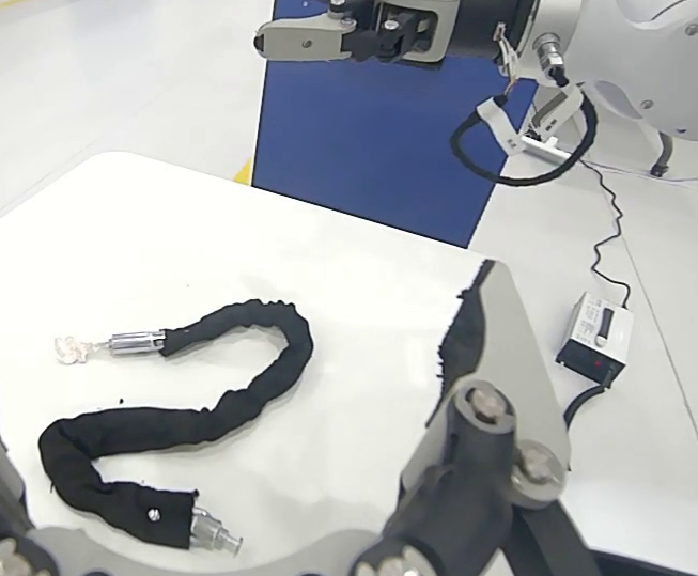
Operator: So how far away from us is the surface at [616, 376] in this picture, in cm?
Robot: Its depth is about 143.2 cm.
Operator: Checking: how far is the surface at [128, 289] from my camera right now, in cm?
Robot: About 49.9 cm.
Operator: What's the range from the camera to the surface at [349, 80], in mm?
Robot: That's 800 mm.
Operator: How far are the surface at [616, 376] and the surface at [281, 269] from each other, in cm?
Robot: They're about 112.8 cm apart.
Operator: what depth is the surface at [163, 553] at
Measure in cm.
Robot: Roughly 33.1 cm from the viewpoint.
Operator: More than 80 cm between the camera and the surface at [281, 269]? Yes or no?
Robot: no
